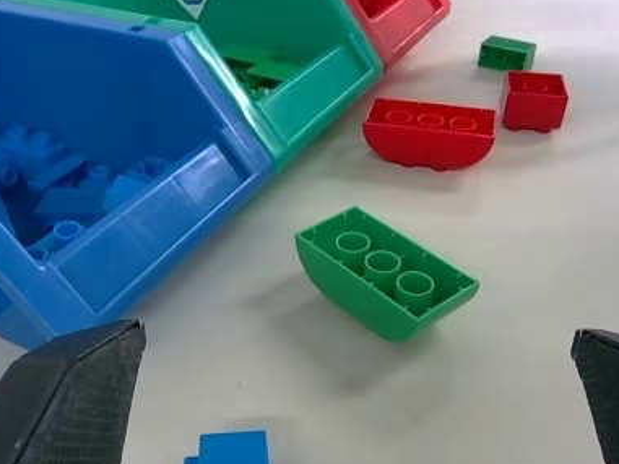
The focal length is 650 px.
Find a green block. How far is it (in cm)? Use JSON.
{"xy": [395, 286], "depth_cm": 22.1}
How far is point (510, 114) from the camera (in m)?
0.34
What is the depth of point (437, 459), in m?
0.19
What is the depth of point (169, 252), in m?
0.22
